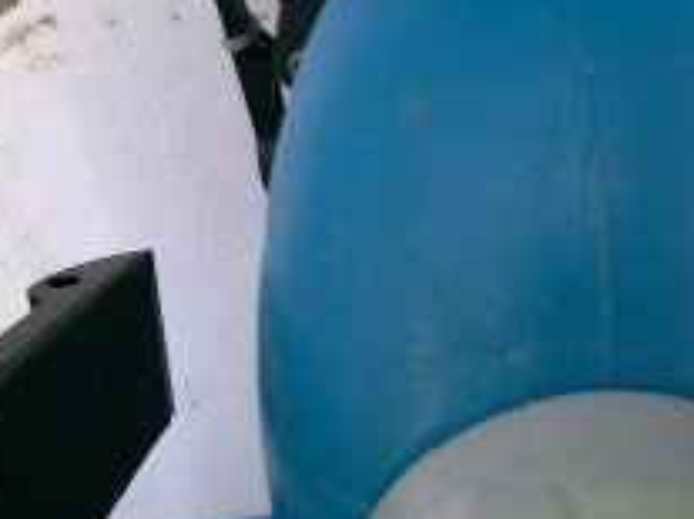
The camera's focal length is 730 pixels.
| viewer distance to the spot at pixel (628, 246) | 5.9 centimetres. |
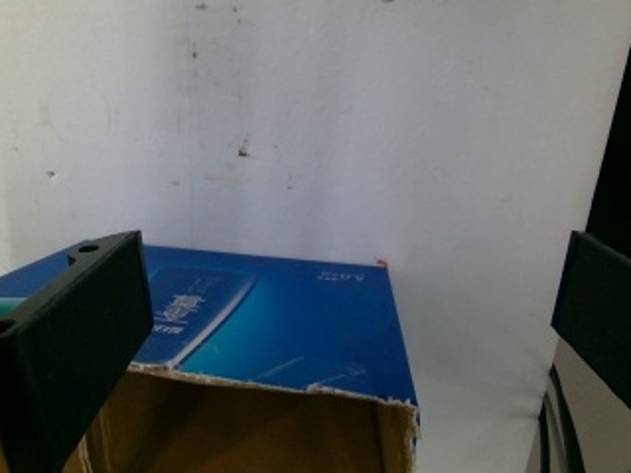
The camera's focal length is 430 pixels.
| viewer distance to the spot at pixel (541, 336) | 34.2 centimetres. |
